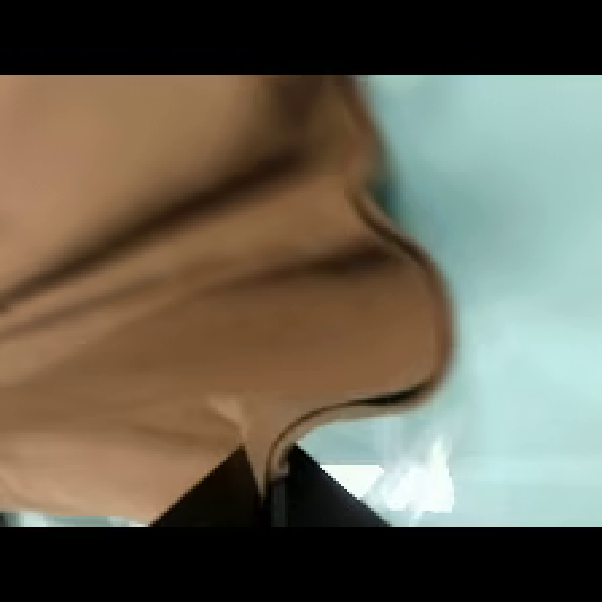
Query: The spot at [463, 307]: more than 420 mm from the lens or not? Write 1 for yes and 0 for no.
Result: 0
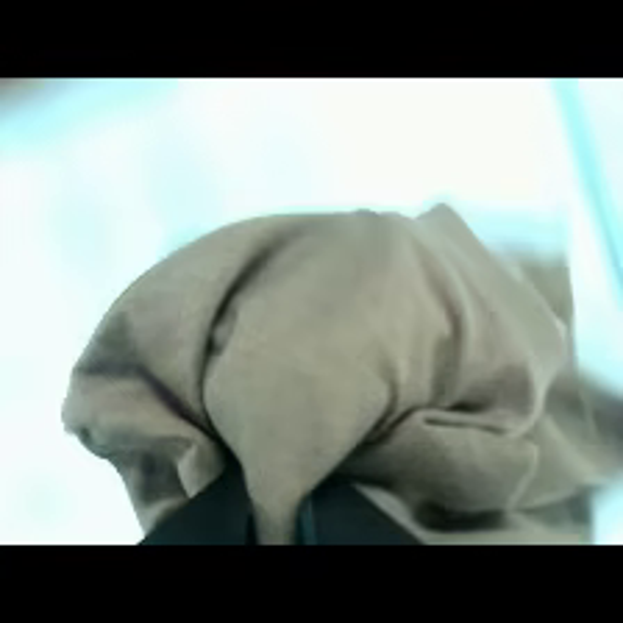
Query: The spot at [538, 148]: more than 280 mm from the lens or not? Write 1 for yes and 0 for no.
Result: 1
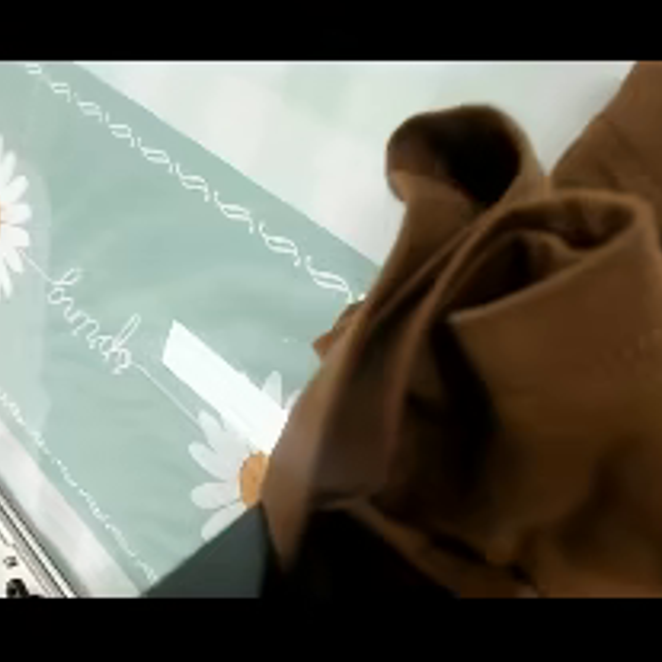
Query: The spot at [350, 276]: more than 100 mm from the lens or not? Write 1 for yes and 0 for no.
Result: 1
